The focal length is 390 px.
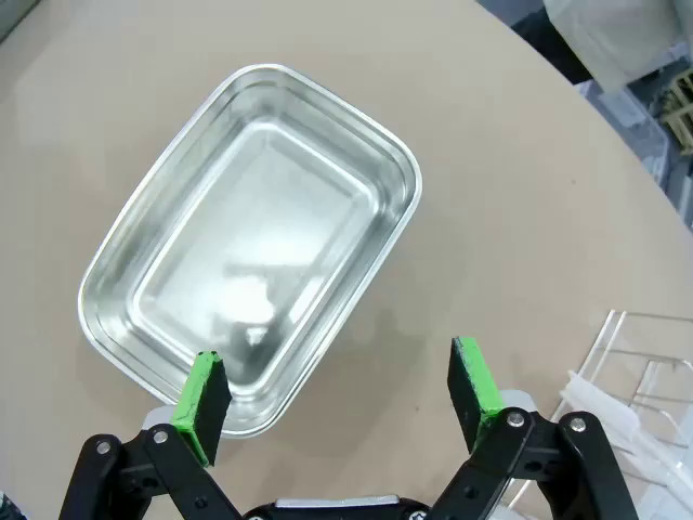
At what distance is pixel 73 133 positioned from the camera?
227 millimetres

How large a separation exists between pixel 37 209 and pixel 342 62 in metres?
0.249

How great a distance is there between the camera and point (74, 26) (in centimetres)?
22.9

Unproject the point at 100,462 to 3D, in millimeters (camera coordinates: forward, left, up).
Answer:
(76, 61, -48)

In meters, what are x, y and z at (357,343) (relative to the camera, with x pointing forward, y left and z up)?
(0.251, -0.007, -0.048)

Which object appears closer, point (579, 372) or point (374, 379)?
point (374, 379)

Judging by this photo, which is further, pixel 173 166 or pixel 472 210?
pixel 472 210

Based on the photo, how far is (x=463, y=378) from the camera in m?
0.118

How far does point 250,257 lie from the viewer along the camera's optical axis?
0.791 ft

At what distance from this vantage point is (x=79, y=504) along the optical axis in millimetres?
63

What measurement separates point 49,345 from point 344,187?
0.234 metres

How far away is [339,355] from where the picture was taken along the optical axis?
0.816 ft

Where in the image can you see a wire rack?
(639, 369)

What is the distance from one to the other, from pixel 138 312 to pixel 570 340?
1.050 ft

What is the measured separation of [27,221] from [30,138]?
0.220ft

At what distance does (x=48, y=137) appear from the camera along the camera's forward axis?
0.223m

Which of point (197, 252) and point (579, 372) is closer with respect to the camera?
point (197, 252)

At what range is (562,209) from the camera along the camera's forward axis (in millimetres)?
288
